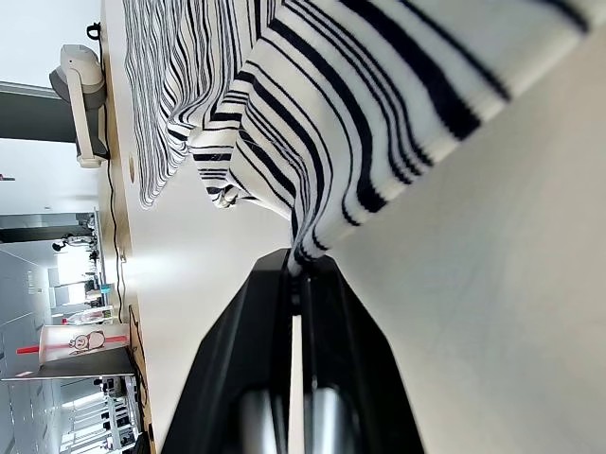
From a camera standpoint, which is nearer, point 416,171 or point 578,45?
point 578,45

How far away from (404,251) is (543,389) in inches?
1.70

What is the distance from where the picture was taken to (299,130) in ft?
0.30

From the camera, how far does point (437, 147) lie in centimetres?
7.4

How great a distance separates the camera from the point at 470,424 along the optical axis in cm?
7.5

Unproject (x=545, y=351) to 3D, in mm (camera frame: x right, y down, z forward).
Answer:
(51, 23, 60)

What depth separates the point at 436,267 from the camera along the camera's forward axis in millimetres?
77

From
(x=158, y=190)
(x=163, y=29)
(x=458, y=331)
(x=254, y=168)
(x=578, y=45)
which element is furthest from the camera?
(x=158, y=190)

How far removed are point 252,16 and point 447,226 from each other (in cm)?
12.1

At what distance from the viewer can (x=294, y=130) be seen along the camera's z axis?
0.306ft

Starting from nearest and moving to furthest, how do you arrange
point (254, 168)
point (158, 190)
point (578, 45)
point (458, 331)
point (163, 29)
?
1. point (578, 45)
2. point (458, 331)
3. point (254, 168)
4. point (163, 29)
5. point (158, 190)

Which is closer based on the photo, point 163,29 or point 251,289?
point 251,289

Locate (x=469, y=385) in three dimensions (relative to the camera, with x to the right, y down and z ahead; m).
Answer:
(0.043, 0.037, 0.075)

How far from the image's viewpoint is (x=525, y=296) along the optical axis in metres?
0.06

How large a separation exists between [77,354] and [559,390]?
88.8 cm

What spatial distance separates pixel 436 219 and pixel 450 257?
0.01 m

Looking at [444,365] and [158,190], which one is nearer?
[444,365]

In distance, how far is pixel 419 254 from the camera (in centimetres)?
8.1

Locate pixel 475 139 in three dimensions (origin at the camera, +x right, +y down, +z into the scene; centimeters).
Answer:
(4.0, -2.4, 6.8)

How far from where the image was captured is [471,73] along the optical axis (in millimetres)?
66

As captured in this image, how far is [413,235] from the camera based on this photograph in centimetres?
8.2

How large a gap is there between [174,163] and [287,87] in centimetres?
17.8
